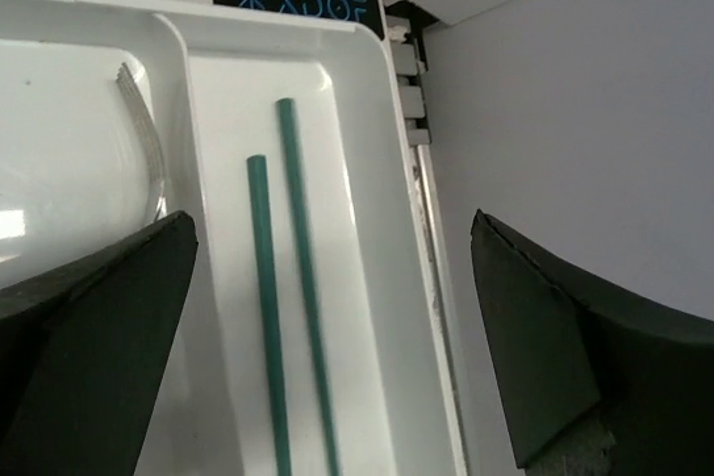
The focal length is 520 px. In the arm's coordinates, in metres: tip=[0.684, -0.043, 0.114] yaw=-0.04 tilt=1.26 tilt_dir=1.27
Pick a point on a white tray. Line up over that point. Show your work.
White tray: at (30, 120)
Going straight down, the gripper lands at: (212, 250)
Error right in the picture ≈ -0.072 m
Error up in the picture ≈ 0.039 m
Picture right, in the arm's axes = (cos(yaw), sin(yaw)) = (cos(-0.04), sin(-0.04)) = (0.999, -0.040)
Picture up, in the arm's axes = (-sin(yaw), cos(yaw)) = (0.040, 0.999)
Move = error right × picture right + error up × picture up = -0.072 × (0.999, -0.040) + 0.039 × (0.040, 0.999) = (-0.070, 0.042) m
Target = tip + move = (0.684, -0.043) + (-0.070, 0.042) = (0.614, -0.001) m
Length of the move = √((-0.070)² + 0.042²) = 0.082 m
Lined up to begin with (within 0.02 m)? 0.082 ≥ 0.02, so no
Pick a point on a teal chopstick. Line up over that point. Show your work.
Teal chopstick: at (258, 180)
Going straight down, the gripper lands at: (212, 250)
Error right in the picture ≈ 0.019 m
Error up in the picture ≈ 0.033 m
Picture right, in the arm's axes = (cos(yaw), sin(yaw)) = (cos(-0.04), sin(-0.04)) = (0.999, -0.040)
Picture up, in the arm's axes = (-sin(yaw), cos(yaw)) = (0.040, 0.999)
Move = error right × picture right + error up × picture up = 0.019 × (0.999, -0.040) + 0.033 × (0.040, 0.999) = (0.020, 0.032) m
Target = tip + move = (0.684, -0.043) + (0.020, 0.032) = (0.704, -0.011) m
Length of the move = √(0.020² + 0.032²) = 0.038 m
Lined up to begin with (within 0.02 m)? 0.038 ≥ 0.02, so no
